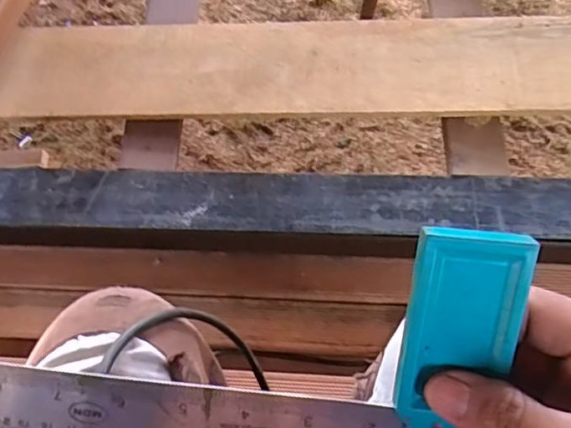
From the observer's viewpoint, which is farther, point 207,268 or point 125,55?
point 125,55

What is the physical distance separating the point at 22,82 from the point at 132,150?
0.757 ft

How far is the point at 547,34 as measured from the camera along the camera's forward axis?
0.96m

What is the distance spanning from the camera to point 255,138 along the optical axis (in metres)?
2.02

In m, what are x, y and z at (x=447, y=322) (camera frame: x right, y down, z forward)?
(0.060, 0.040, 0.212)

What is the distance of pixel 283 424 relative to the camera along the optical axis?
0.23m

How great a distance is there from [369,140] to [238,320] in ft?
4.29

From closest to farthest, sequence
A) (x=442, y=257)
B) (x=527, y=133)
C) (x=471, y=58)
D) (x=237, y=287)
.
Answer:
(x=442, y=257)
(x=237, y=287)
(x=471, y=58)
(x=527, y=133)

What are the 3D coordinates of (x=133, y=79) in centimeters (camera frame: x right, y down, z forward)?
(-25.3, -22.3, 95.3)

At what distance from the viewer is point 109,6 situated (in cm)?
237.2

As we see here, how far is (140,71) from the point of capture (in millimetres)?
963

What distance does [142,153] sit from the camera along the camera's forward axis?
90.7 centimetres

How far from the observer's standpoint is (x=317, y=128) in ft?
6.66

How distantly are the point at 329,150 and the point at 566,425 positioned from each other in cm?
181.3

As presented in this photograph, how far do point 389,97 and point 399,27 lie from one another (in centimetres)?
15.6

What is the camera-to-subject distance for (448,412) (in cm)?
21.1

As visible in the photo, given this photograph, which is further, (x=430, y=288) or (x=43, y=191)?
(x=43, y=191)

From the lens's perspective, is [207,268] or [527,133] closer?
[207,268]

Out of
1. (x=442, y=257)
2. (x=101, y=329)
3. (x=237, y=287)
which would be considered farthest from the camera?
(x=237, y=287)

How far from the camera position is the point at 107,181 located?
0.88m

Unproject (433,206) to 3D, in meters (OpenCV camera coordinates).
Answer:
(0.217, -0.012, 0.838)

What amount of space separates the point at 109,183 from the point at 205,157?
1118 mm

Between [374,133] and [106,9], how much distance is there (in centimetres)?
123.8
